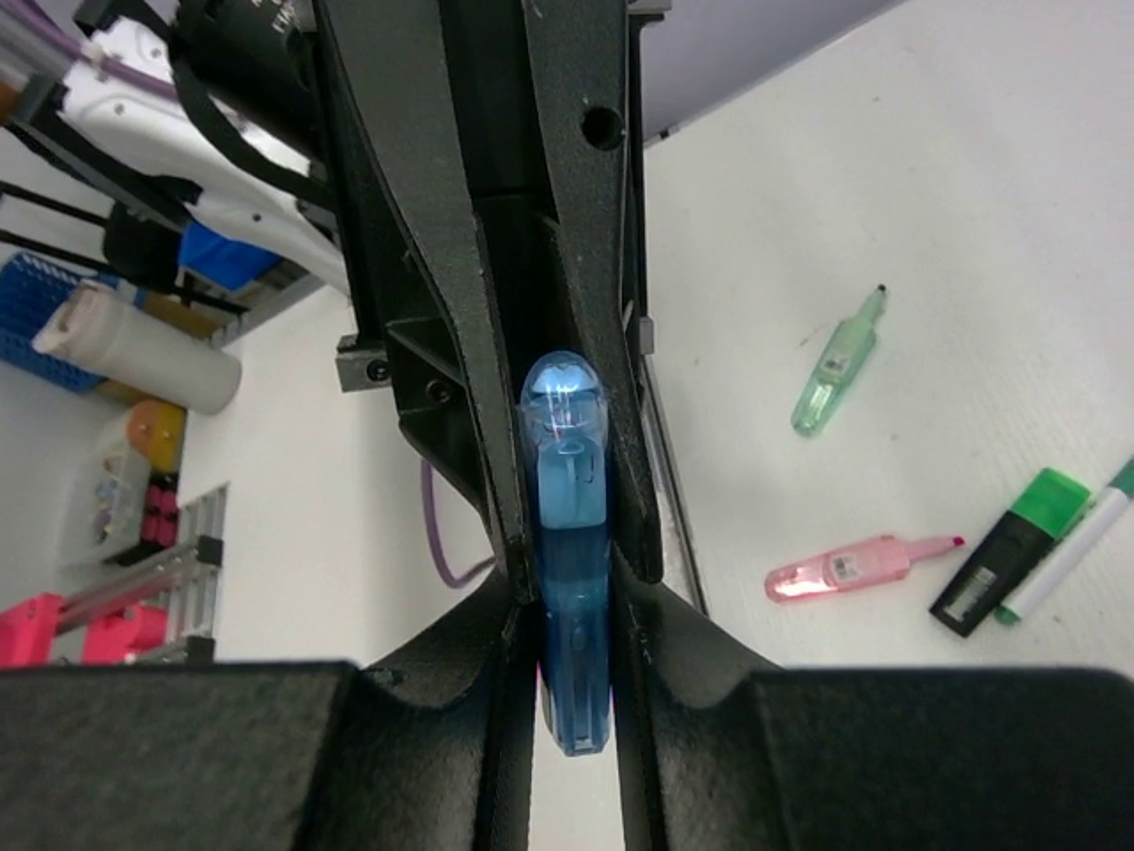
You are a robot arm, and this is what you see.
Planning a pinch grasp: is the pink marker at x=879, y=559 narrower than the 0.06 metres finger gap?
Yes.
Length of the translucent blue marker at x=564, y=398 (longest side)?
Maybe 0.067 metres.
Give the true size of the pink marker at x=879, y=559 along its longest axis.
Probably 0.117 metres.
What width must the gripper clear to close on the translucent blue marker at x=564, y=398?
About 0.011 metres.
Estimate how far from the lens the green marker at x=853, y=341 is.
Roughly 0.470 metres from the viewpoint.
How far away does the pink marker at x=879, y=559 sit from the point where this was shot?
That's 0.414 metres.
